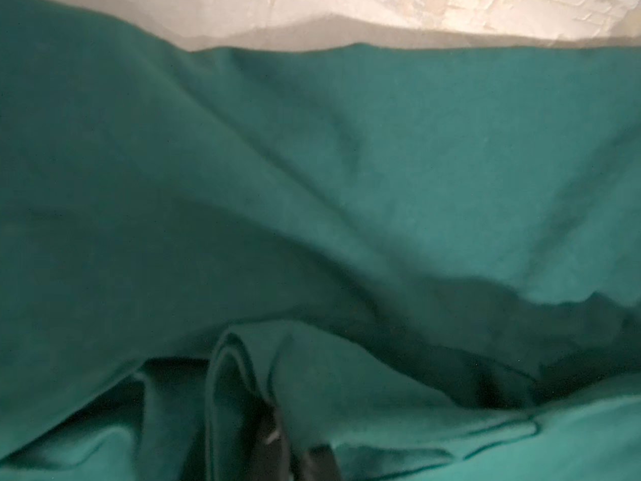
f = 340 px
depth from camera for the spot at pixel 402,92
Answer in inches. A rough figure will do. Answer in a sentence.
The spot at pixel 402,92 is at a depth of 6 inches.
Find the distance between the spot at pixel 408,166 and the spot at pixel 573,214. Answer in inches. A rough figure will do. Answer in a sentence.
Measured point to point, the spot at pixel 408,166 and the spot at pixel 573,214 are 4 inches apart.
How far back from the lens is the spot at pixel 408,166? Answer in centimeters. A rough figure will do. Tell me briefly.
The depth of the spot at pixel 408,166 is 15 centimeters.
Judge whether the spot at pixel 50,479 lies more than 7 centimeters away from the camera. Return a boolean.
True
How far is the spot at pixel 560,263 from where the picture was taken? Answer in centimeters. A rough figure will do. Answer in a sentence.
Relative to the camera, the spot at pixel 560,263 sits at a depth of 17 centimeters.
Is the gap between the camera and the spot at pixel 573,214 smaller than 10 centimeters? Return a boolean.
False
